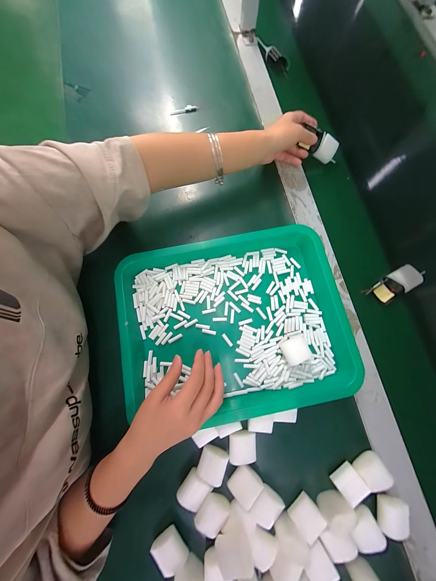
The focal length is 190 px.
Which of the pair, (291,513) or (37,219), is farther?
(291,513)

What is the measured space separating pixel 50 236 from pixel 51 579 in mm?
348

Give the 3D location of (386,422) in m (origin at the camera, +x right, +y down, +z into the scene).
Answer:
(0.246, 0.193, 0.274)

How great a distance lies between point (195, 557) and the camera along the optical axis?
24.3 centimetres

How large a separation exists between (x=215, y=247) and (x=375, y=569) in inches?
17.90

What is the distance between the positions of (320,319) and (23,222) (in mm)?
387

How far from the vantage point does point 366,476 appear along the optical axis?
0.24 metres

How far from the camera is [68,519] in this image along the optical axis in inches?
8.32

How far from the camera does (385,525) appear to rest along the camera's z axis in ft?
0.76

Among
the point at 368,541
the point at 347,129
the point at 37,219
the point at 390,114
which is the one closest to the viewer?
the point at 37,219

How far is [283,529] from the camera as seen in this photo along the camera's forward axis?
0.23 metres

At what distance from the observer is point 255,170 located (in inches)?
14.71

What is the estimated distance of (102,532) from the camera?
229 millimetres

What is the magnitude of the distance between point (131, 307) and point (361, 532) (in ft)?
1.35

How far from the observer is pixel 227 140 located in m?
0.28

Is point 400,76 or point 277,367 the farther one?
point 400,76

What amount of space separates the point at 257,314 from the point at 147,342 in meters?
0.18

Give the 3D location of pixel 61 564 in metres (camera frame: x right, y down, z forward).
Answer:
(-0.163, 0.285, 0.195)

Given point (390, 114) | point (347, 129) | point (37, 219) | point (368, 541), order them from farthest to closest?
point (347, 129) → point (390, 114) → point (368, 541) → point (37, 219)

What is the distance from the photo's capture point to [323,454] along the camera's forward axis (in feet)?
0.90

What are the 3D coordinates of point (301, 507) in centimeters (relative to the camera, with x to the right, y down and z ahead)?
(11.1, 28.9, 25.1)

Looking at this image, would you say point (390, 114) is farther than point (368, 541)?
Yes

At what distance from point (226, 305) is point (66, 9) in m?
0.82
